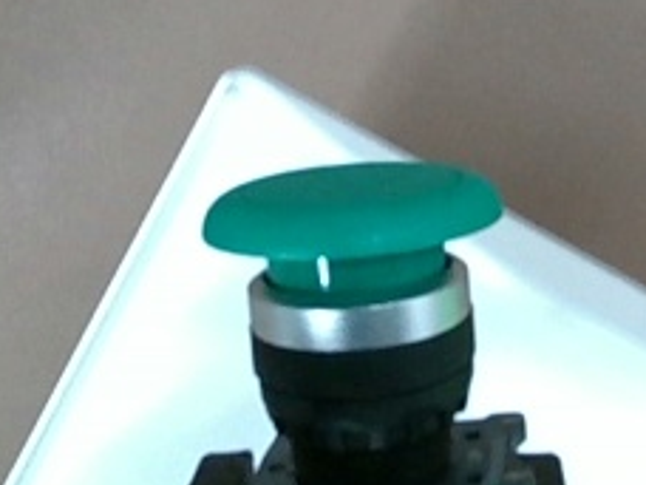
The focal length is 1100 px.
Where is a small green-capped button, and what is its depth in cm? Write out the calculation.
Position in the image: (352, 233)
Endpoints: (205, 233), (466, 233)
Apparent span = 466 - 205 = 261 px
True span ≈ 3.4 cm
Depth = focal length * true span / apparent span = 1100 * 3.4 / 261 = 14.3 cm
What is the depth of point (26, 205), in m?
0.368
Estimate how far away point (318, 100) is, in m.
0.357
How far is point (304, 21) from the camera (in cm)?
35.2
